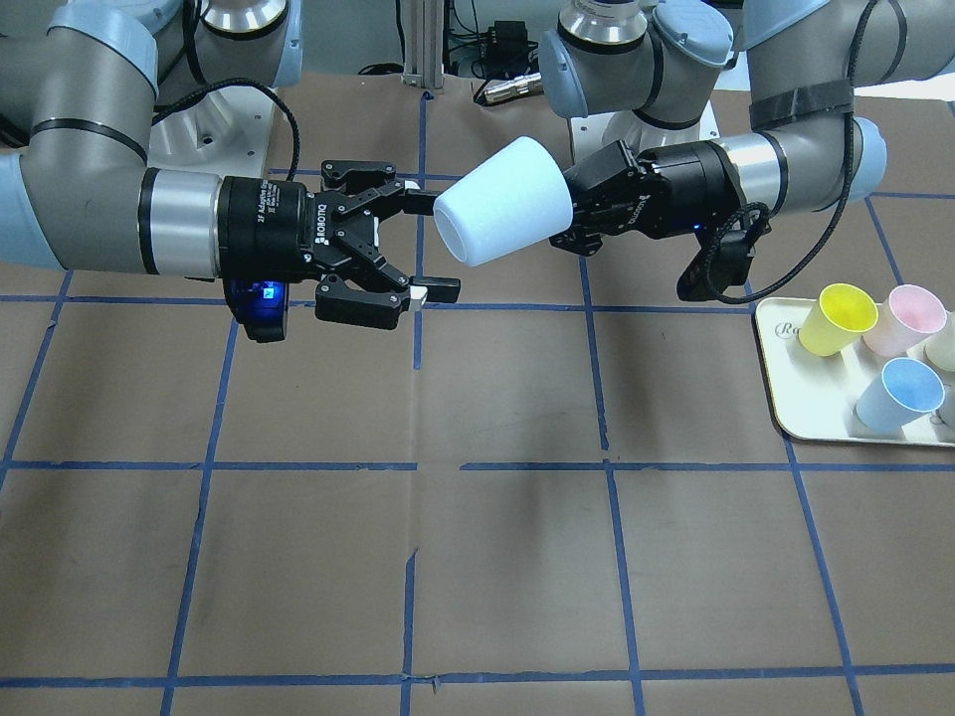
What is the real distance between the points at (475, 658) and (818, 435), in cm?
52.0
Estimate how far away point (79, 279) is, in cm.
96.2
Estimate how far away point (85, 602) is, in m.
0.758
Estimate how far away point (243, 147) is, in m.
1.089
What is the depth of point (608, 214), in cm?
56.8
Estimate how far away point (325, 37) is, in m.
2.289
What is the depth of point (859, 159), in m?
0.577
